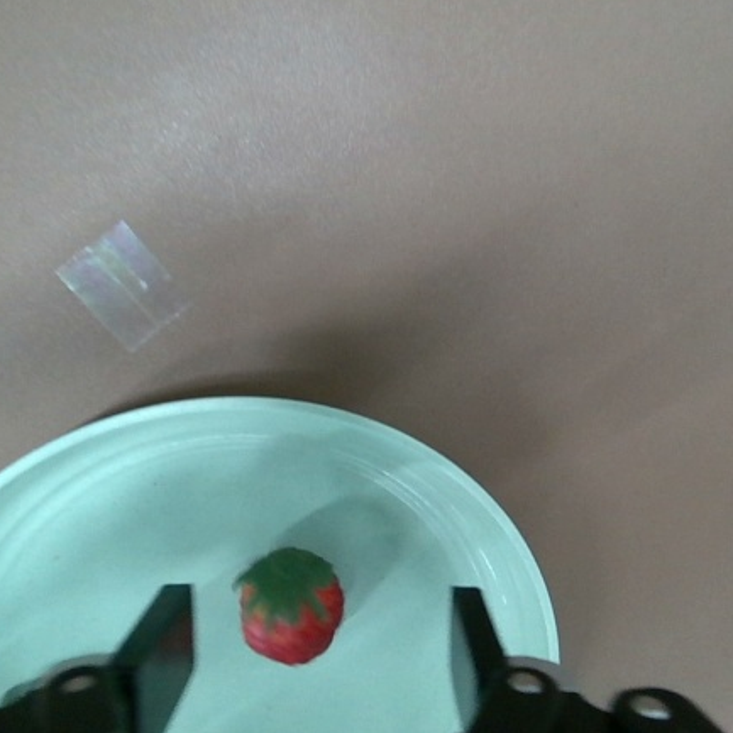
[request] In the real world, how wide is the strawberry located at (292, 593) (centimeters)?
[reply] 2.9 cm.
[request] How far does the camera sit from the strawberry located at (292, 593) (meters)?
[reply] 0.185 m.
